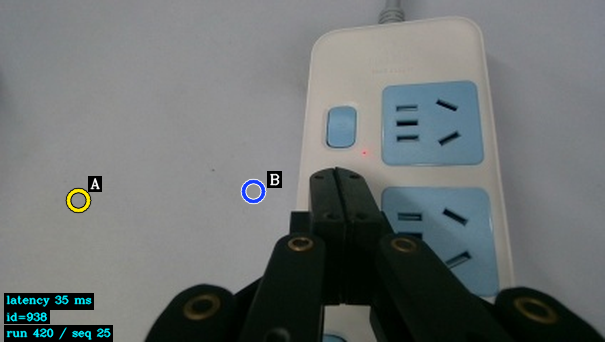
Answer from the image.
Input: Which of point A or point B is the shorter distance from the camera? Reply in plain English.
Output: Point B, I think.
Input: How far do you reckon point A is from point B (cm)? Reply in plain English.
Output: Around 11.1 centimeters.
